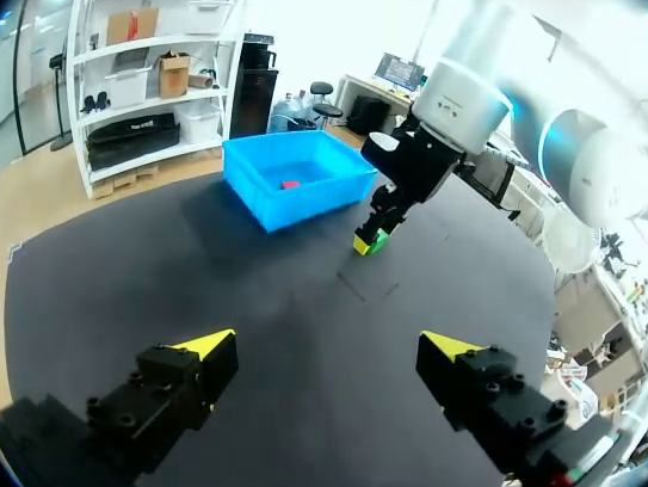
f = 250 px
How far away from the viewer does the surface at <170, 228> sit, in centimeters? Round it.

Close to 31 centimetres.

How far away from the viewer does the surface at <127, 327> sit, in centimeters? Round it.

Close to 20 centimetres.

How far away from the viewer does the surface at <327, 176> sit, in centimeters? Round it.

Close to 50 centimetres.

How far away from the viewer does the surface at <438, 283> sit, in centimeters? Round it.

Close to 37 centimetres.

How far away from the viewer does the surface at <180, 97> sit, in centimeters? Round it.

Close to 117 centimetres.

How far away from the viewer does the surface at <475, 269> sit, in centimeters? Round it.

Close to 42 centimetres.

